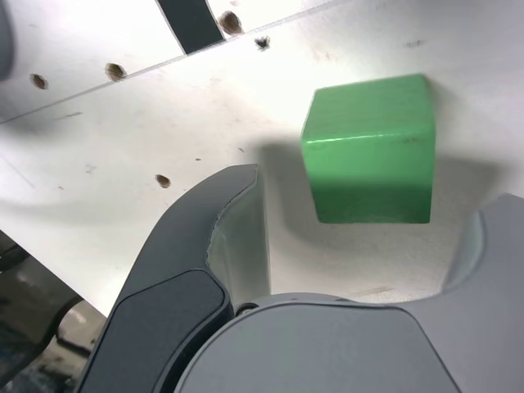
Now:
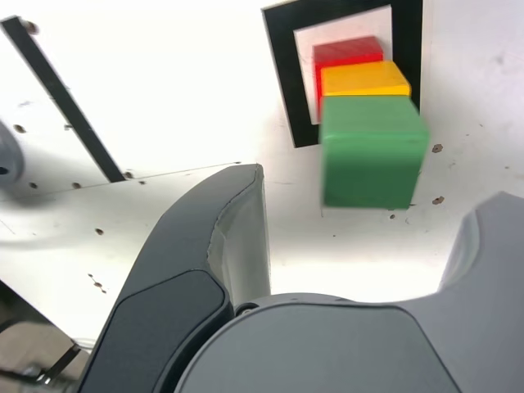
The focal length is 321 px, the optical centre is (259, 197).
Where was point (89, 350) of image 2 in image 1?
hidden
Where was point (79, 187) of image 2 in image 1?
[121, 75]
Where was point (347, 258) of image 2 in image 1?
out of view
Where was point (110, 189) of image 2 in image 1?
[185, 76]
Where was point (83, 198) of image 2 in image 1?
[129, 106]
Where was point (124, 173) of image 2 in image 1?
[218, 19]
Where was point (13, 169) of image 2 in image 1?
out of view
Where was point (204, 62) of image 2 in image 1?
out of view
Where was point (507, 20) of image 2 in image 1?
out of view
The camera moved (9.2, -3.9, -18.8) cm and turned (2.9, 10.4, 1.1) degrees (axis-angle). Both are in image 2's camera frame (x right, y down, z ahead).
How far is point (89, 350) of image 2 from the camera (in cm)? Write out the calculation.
Match in image 1: hidden, so can't triangulate
Depth by eye ≈ 59.1 cm
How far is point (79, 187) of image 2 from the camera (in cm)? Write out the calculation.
Match in image 1: (121, 75)
Lens distortion: small
Without the rotation = (121, 75) rotated by (-2.9, -10.4, -1.1) degrees = (46, 85)
Parallax in y = 85 - 187 = -102 px
Pixels from centre = 85 - 197 = -112 px
Depth = (focal length · move down - pixels from centre · move ahead) / parallax = (321 · (-3.9) - (-112) · (-18.8)) / (-102) = (-1251.9 - 2105.6) / (-102) = -3357.5 / (-102) = 32.9 cm
